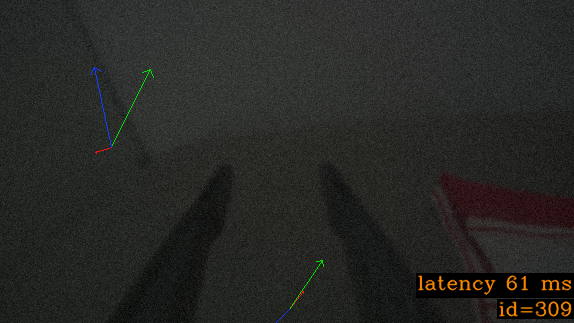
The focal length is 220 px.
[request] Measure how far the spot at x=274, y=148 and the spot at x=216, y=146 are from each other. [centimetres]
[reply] 14.6 cm
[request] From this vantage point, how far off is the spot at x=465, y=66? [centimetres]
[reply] 57.7 cm
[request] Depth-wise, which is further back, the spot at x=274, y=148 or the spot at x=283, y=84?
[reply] the spot at x=283, y=84
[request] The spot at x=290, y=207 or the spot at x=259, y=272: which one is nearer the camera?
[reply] the spot at x=259, y=272
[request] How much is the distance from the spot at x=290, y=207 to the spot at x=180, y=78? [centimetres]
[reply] 61.3 cm
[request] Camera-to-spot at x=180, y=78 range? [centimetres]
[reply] 68.6 cm
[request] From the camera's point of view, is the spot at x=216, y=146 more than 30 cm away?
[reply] yes
